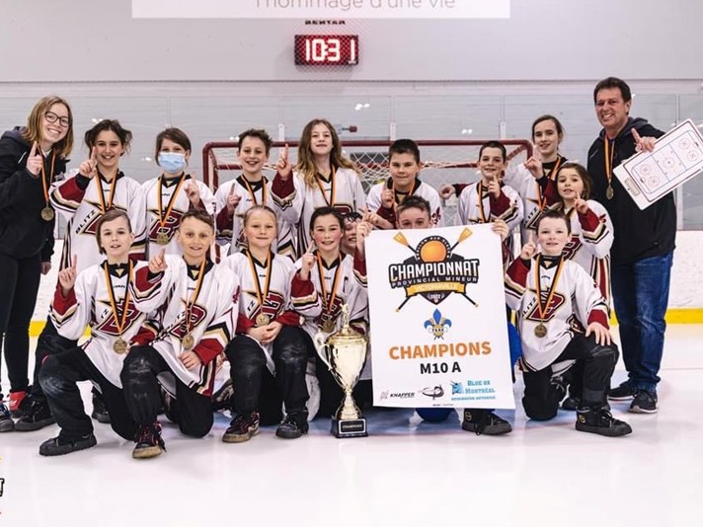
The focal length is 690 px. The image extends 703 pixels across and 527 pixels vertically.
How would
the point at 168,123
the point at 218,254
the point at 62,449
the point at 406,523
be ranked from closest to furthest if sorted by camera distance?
the point at 406,523, the point at 62,449, the point at 218,254, the point at 168,123

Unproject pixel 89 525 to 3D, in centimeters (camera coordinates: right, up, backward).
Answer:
(-76, -76, -199)

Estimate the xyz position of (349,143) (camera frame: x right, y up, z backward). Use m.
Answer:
(-0.02, 0.99, -5.68)

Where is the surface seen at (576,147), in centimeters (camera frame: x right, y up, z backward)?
(250, 129, -778)

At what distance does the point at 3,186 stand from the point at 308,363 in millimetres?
1621

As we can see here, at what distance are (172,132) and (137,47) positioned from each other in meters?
4.54

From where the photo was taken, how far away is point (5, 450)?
2842 millimetres

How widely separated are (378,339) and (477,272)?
20.8 inches

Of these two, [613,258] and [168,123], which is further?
[168,123]

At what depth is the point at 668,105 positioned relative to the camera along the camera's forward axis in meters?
7.86

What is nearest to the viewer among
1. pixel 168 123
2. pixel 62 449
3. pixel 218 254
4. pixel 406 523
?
pixel 406 523

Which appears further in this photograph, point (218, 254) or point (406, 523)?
point (218, 254)

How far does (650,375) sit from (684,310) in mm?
4070

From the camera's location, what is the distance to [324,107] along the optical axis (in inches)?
302

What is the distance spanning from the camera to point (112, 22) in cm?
752

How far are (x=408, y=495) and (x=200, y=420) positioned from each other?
110cm

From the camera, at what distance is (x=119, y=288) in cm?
285

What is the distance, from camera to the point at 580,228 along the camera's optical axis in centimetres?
360

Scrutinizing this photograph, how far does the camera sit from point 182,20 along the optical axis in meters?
7.52

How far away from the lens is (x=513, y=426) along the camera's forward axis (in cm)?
316

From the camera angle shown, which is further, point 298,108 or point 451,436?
point 298,108

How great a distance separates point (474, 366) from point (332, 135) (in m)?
1.51

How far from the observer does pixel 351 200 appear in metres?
3.84
